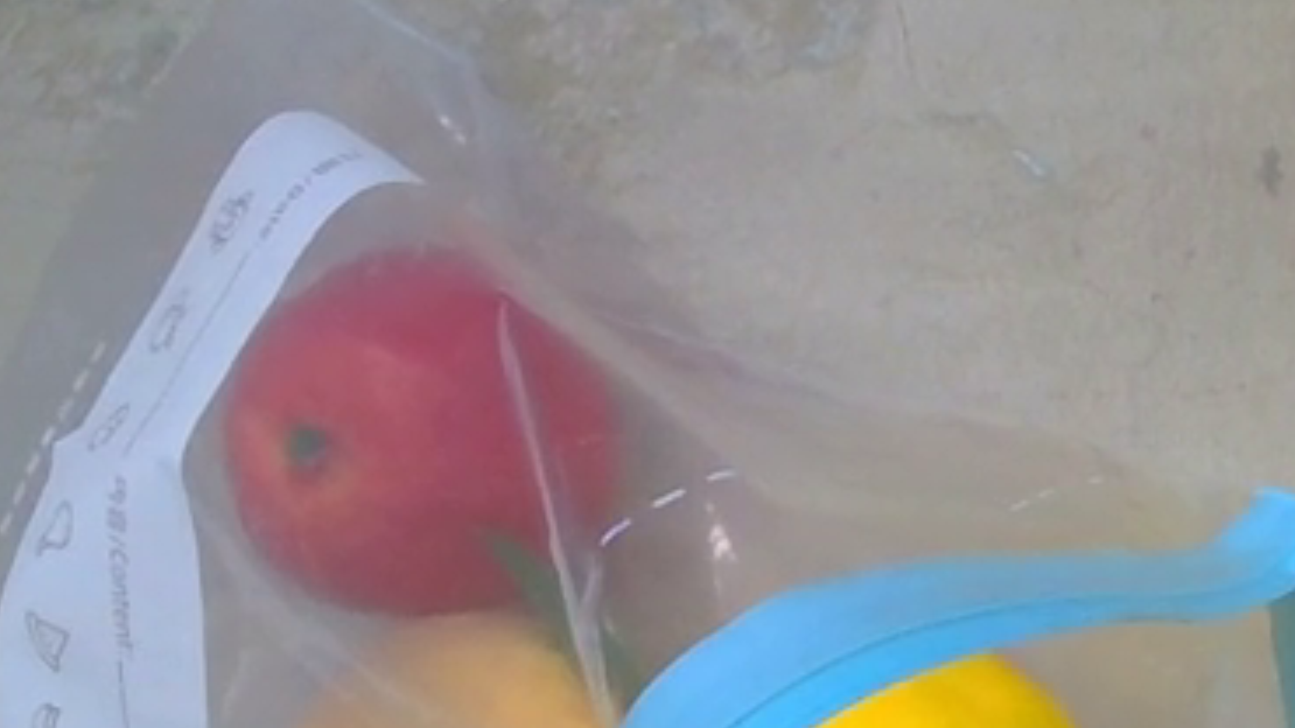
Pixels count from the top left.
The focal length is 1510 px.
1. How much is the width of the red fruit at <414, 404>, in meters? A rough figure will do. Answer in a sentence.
The real width of the red fruit at <414, 404> is roughly 0.07 m.
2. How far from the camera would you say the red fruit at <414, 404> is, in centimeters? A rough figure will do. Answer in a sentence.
From where the picture was taken, the red fruit at <414, 404> is about 28 cm away.
